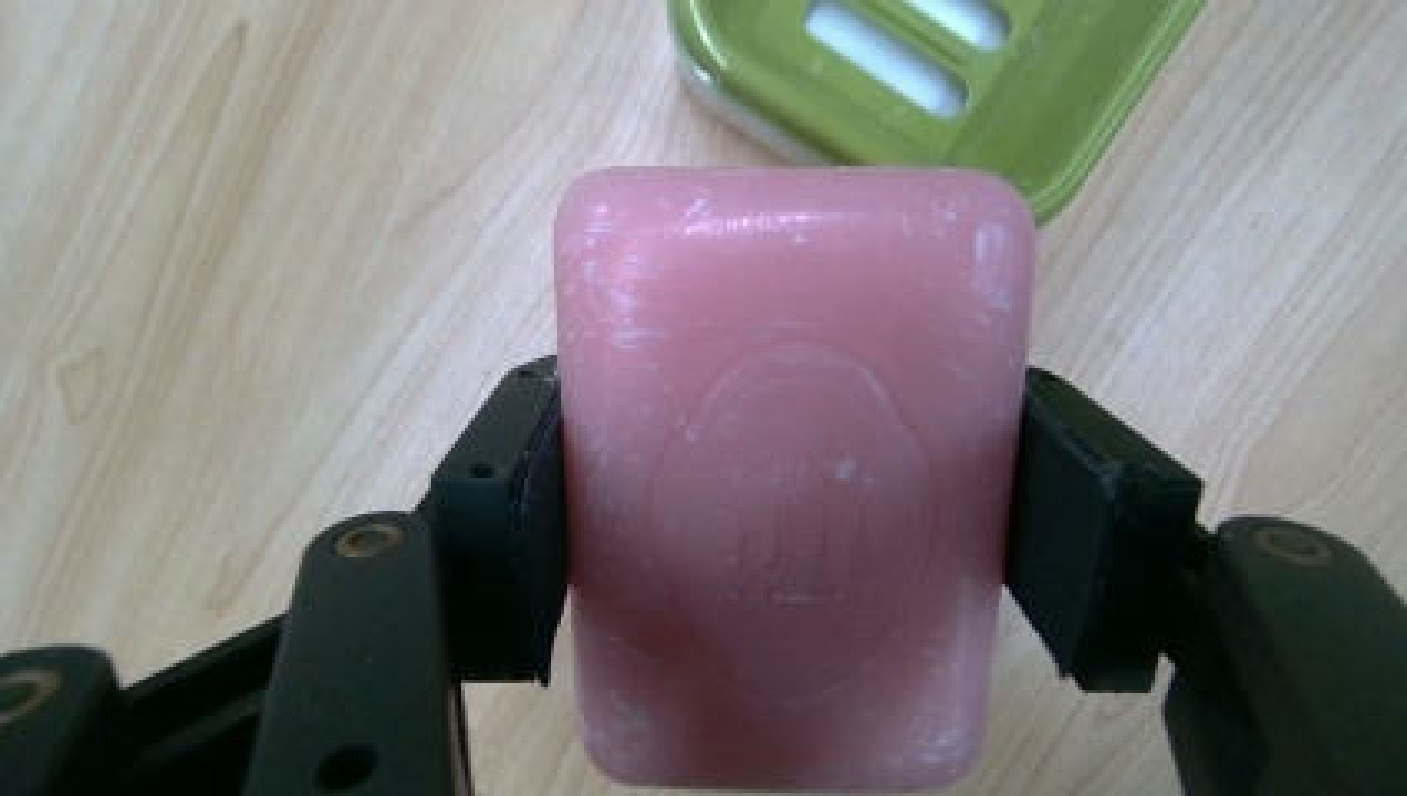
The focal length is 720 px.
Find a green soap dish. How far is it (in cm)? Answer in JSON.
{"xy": [973, 84], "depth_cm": 16.4}
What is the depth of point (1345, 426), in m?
0.183
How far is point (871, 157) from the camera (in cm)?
14.4
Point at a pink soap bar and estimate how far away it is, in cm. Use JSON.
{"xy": [794, 303], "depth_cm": 7.2}
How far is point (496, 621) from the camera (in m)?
0.073
